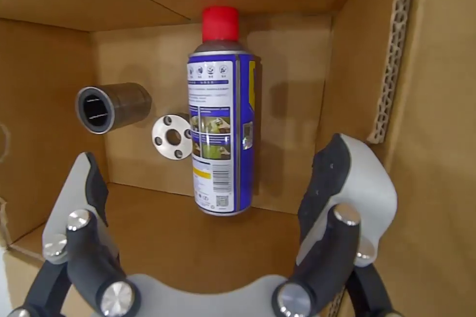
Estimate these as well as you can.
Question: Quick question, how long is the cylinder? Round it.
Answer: The estimated length of the cylinder is 0.08 m.

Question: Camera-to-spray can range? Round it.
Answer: The spray can lies at roughly 0.20 m from the camera.

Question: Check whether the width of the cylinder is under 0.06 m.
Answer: Yes

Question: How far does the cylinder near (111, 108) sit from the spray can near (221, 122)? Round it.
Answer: distance from the spray can to the cylinder is roughly 0.11 m

